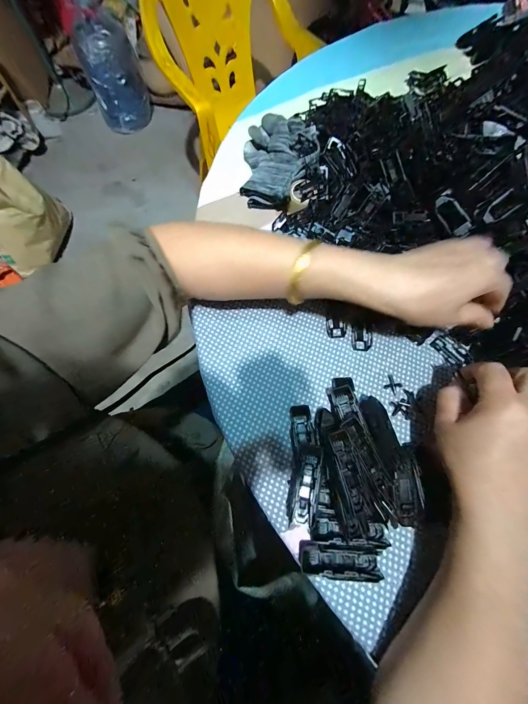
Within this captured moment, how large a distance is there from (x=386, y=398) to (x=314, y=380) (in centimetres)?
7.6

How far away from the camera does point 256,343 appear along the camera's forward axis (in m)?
0.299

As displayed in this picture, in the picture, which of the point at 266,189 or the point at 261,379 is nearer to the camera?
the point at 261,379

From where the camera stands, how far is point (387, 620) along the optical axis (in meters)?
0.217

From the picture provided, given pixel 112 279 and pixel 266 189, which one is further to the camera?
pixel 266 189

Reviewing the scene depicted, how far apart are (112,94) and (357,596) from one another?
2460mm

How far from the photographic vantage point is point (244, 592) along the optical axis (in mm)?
382

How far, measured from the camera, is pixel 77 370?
20.4cm

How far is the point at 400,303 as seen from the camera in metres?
0.211

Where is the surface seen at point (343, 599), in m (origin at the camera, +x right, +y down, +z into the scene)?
(0.066, 0.204, 0.223)

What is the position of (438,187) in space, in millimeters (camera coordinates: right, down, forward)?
(194, -182, 299)

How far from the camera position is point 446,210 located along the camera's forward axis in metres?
0.293

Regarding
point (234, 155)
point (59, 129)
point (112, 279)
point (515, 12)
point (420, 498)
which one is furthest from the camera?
point (59, 129)

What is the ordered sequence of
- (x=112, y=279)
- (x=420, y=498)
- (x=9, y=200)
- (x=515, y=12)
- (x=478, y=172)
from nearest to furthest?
(x=112, y=279) < (x=420, y=498) < (x=478, y=172) < (x=515, y=12) < (x=9, y=200)

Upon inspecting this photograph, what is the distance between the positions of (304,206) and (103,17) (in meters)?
1.960

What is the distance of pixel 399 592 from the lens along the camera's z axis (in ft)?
0.728

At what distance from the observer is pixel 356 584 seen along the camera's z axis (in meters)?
0.226

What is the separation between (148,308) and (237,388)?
117 mm

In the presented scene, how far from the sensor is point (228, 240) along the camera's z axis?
0.239m

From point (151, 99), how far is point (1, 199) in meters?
1.222

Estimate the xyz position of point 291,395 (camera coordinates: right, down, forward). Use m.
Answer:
(0.029, 0.045, 0.280)

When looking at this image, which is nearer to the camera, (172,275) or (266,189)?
(172,275)

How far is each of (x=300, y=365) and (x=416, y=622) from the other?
0.216 m
